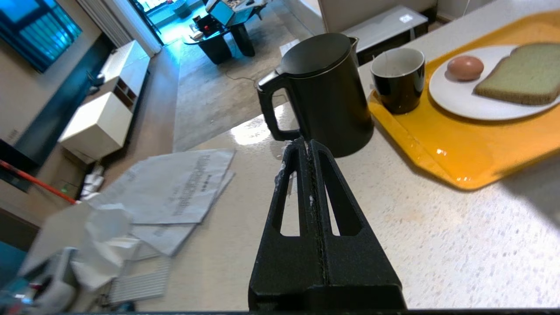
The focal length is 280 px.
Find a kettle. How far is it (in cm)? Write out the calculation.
Pixel: (323, 92)
Edge pixels: (261, 109), (362, 89)
Apparent span = sqrt((362 - 261)^2 + (109 - 89)^2) = 103 px
True span ≈ 17.6 cm
Distance from the camera = focal length * true span / apparent span = 280 * 17.6 / 103 = 47.8 cm
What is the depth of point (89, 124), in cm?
238.7
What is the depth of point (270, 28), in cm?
335.8
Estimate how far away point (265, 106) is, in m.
0.481
